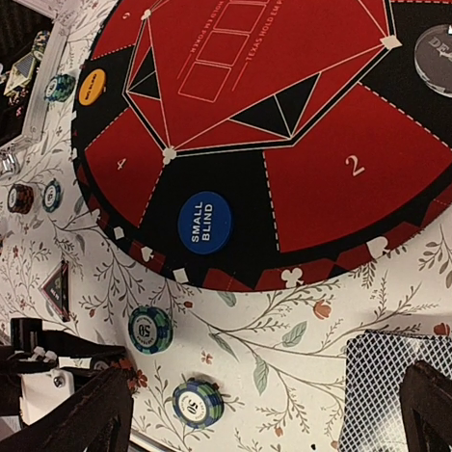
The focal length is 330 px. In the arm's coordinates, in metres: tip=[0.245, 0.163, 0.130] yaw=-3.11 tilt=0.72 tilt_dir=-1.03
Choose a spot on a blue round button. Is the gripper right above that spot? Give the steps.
Blue round button: at (205, 216)
Spot straight below the gripper: (338, 326)
Gap right in the picture ≈ -0.096 m
Gap up in the picture ≈ 0.080 m
Picture right, in the arm's axes = (cos(yaw), sin(yaw)) = (cos(-3.11), sin(-3.11)) = (-1.000, -0.032)
Picture up, in the arm's axes = (-sin(yaw), cos(yaw)) = (0.032, -1.000)
Move = gap right × picture right + gap up × picture up = -0.096 × (-1.000, -0.032) + 0.080 × (0.032, -1.000) = (0.099, -0.077) m
Target = tip + move = (0.245, 0.163) + (0.099, -0.077) = (0.344, 0.086) m
Distance to move = √(0.099² + (-0.077)²) = 0.125 m
Lined up (within 0.02 m)? 0.125 ≥ 0.02, so no
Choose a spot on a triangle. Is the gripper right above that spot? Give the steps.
Triangle: at (293, 99)
Spot straight below the gripper: (338, 326)
Gap right in the picture ≈ -0.023 m
Gap up in the picture ≈ 0.164 m
Picture right, in the arm's axes = (cos(yaw), sin(yaw)) = (cos(-3.11), sin(-3.11)) = (-1.000, -0.032)
Picture up, in the arm's axes = (-sin(yaw), cos(yaw)) = (0.032, -1.000)
Move = gap right × picture right + gap up × picture up = -0.023 × (-1.000, -0.032) + 0.164 × (0.032, -1.000) = (0.028, -0.163) m
Target = tip + move = (0.245, 0.163) + (0.028, -0.163) = (0.273, 0.000) m
Distance to move = √(0.028² + (-0.163)²) = 0.165 m
Lined up (within 0.02 m)? 0.165 ≥ 0.02, so no
